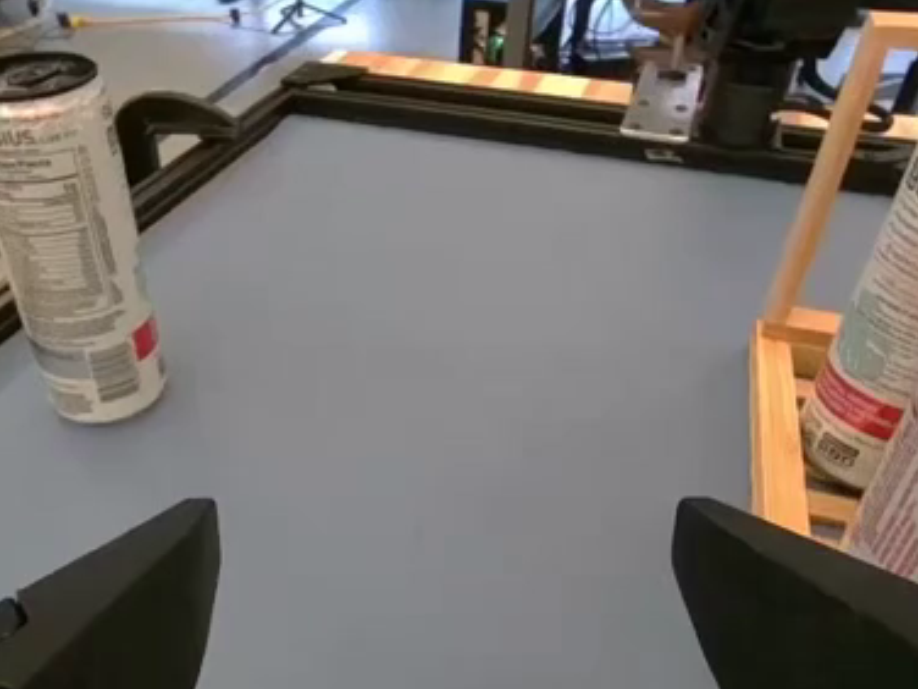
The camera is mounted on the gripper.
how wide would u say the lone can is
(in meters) 0.057 m
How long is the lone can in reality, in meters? 0.163 m
